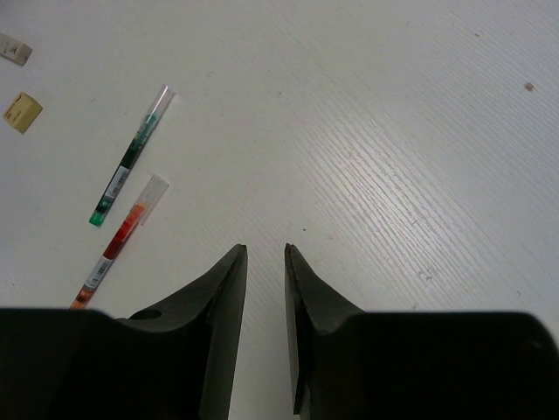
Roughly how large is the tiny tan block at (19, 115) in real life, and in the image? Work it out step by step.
Physical size ≈ 3.3 cm
Edge pixels: (12, 125), (32, 99)
Apparent size = √((32 - 12)² + (125 - 99)²) = 33 px
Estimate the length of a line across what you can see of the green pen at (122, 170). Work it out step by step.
Physical size ≈ 14.3 cm
Edge pixels: (92, 224), (169, 87)
Apparent size = √((169 - 92)² + (224 - 87)²) = 157 px
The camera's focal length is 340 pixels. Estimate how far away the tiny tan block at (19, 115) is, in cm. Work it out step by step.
Depth = focal length × physical size / apparent size = 340 × 3.3 / 33 = 34.0 cm
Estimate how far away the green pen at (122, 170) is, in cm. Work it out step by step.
Depth = focal length × physical size / apparent size = 340 × 14.3 / 157 = 31.0 cm
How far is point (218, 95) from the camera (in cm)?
30.3
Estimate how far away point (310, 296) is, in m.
0.09
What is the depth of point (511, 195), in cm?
24.0
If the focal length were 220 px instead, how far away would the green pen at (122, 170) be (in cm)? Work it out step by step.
Depth = focal length × physical size / apparent size = 220 × 14.3 / 157 = 20.0 cm
